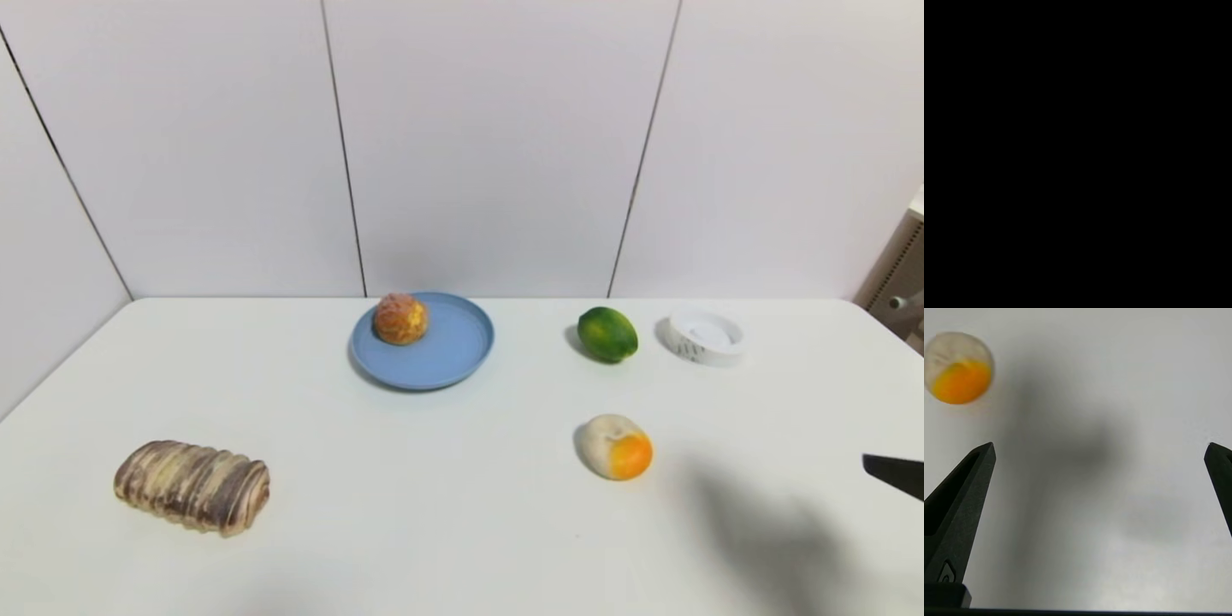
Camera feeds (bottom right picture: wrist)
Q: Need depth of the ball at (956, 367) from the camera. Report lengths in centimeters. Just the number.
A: 25.6
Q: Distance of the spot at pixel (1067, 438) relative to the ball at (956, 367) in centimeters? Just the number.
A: 12.3
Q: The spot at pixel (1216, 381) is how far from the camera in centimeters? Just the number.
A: 28.2
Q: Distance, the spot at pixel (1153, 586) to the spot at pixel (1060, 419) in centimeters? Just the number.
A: 18.4
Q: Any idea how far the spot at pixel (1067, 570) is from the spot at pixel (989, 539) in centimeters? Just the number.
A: 8.0
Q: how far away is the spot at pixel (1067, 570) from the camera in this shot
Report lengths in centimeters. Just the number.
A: 25.9
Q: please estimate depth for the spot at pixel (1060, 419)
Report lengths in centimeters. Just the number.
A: 28.1
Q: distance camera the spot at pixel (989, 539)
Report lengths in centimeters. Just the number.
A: 26.5
